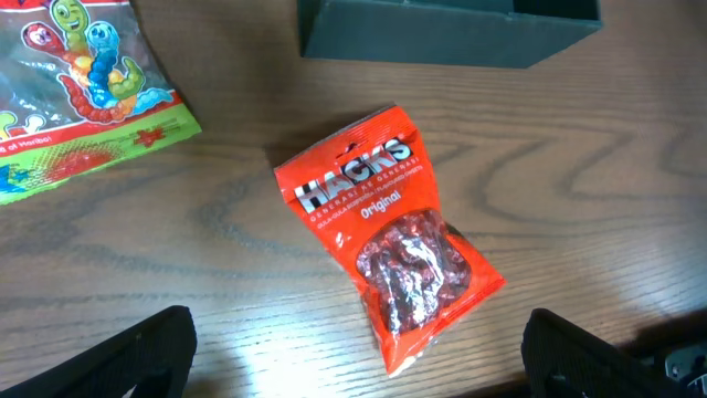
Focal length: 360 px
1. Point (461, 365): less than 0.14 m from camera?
No
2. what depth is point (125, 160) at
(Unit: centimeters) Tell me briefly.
The distance from the camera to point (125, 160) is 22.5 cm.
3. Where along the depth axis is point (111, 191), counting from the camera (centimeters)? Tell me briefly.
The estimated depth of point (111, 191) from the camera is 22.2 cm.
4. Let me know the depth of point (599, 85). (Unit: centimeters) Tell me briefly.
The distance from the camera to point (599, 85) is 34.9 cm.
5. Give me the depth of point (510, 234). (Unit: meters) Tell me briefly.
Point (510, 234) appears at a camera distance of 0.310 m.
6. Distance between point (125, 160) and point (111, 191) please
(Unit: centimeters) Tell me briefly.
Measured in 3D, the distance from point (125, 160) to point (111, 191) is 2.1 cm.
